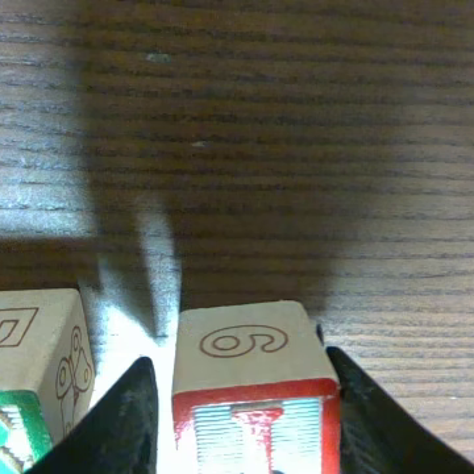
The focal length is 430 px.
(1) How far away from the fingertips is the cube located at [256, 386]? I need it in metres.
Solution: 0.022m, roughly.
